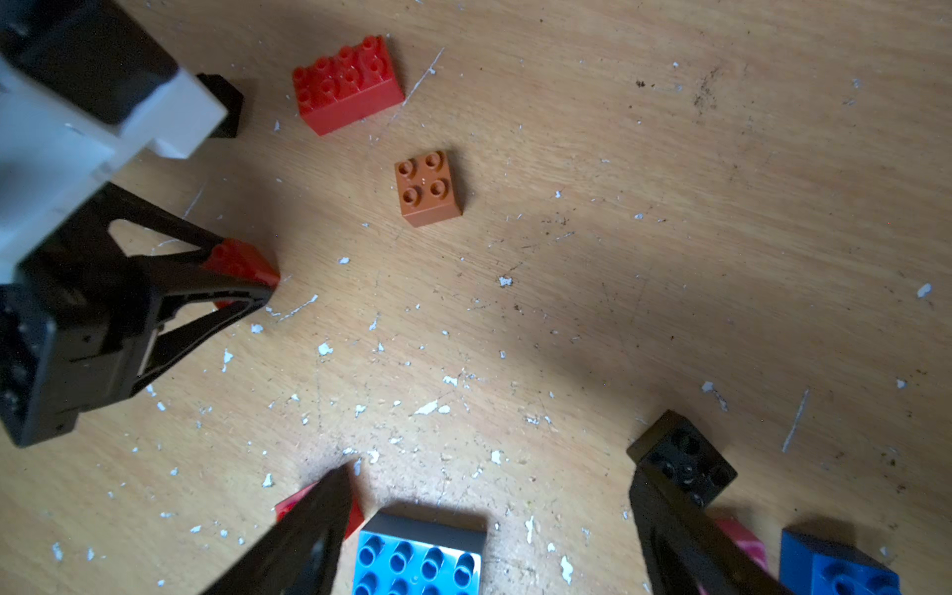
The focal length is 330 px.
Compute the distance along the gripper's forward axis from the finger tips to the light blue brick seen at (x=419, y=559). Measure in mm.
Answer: 29mm
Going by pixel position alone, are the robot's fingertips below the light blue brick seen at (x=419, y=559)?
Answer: no
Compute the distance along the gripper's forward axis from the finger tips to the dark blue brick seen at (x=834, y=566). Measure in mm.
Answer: 16mm
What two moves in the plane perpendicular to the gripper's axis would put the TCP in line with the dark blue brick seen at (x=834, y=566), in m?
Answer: right by 0.148m / down by 0.071m
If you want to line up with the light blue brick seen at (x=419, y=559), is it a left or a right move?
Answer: left
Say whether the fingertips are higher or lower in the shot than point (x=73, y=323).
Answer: lower
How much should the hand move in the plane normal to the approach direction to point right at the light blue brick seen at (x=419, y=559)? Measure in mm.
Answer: left by 31mm / down by 94mm
